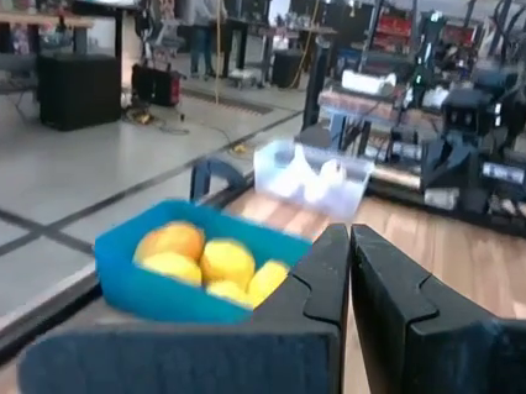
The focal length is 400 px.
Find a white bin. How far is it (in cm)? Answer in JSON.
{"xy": [316, 178], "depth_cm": 63.1}
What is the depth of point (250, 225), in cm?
43.5
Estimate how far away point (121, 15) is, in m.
3.934
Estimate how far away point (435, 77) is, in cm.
179.3
